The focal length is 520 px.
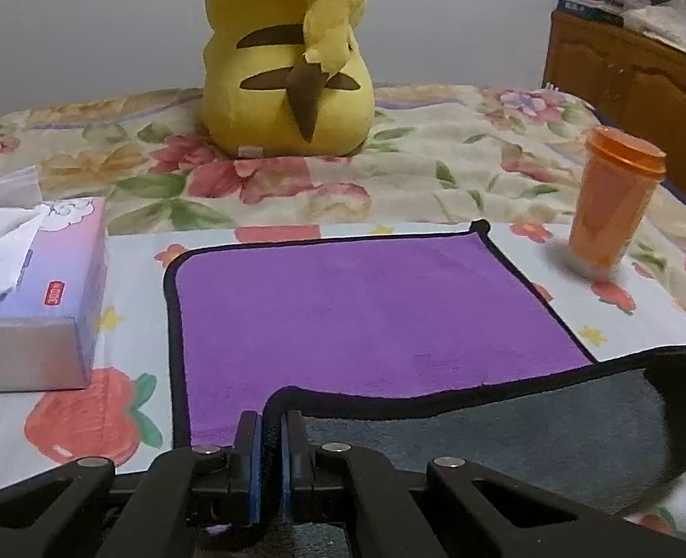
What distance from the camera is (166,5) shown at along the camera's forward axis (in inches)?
54.09

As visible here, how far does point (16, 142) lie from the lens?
659 millimetres

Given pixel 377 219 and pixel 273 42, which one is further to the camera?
pixel 273 42

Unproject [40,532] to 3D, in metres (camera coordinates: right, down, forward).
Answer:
(-0.044, 0.037, 0.060)

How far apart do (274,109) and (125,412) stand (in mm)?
450

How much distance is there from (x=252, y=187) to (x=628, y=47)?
1.538 meters

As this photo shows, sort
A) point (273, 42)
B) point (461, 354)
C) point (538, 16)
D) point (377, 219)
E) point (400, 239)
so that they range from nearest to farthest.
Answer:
1. point (461, 354)
2. point (400, 239)
3. point (377, 219)
4. point (273, 42)
5. point (538, 16)

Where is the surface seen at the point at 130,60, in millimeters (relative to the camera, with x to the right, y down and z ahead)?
(-648, -702, 1433)

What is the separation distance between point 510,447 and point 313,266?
247 millimetres

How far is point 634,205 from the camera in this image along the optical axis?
42.2cm

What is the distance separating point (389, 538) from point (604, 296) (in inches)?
17.99

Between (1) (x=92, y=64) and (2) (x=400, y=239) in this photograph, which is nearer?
(2) (x=400, y=239)

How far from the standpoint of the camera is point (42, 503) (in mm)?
72

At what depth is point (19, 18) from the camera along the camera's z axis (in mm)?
1225

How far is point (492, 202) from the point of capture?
0.628 meters

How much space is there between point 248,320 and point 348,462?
10.33 inches

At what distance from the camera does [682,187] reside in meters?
1.344

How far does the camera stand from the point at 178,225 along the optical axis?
1.659ft

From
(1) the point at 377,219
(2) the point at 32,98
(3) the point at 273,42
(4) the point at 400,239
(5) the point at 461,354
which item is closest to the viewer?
(5) the point at 461,354

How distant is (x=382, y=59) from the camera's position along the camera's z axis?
1.706m

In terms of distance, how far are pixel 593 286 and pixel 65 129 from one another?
2.522 feet

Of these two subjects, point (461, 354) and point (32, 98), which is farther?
point (32, 98)

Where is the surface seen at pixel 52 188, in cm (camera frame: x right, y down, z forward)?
(-35.3, -11.6, 55.9)
